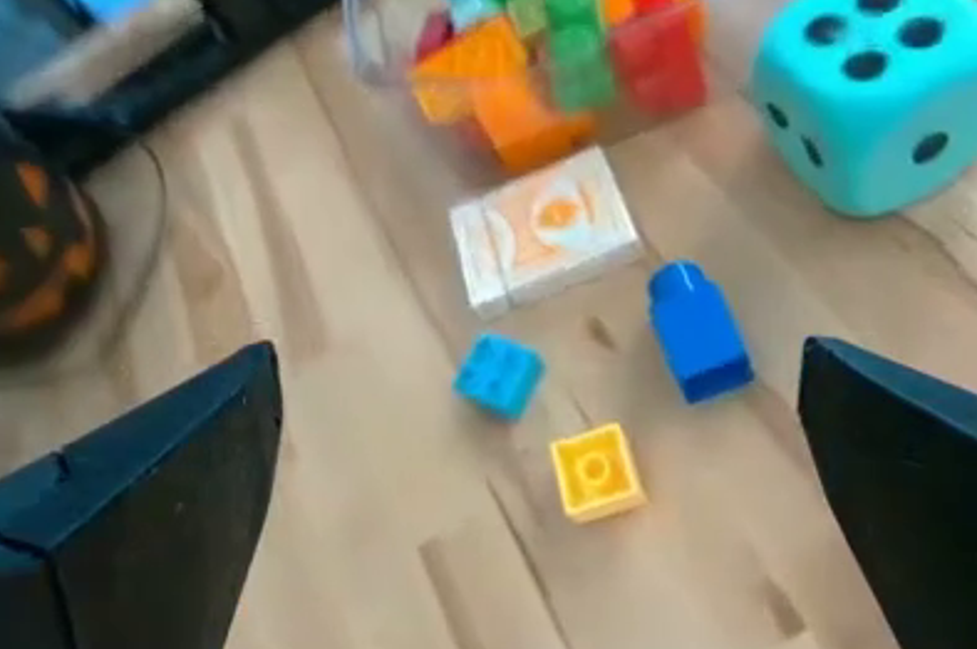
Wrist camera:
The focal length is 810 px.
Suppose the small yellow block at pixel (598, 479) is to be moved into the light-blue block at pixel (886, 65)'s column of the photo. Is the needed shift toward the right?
Yes.

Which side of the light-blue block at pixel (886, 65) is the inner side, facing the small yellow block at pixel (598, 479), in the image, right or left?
Left.

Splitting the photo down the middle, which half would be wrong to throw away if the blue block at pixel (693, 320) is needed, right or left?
Right.

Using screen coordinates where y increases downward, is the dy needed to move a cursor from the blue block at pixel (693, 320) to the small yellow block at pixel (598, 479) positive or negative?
Positive.

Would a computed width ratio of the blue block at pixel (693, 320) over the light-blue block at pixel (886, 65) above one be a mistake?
Yes.

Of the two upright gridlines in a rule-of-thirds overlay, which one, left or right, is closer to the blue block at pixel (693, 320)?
Right.

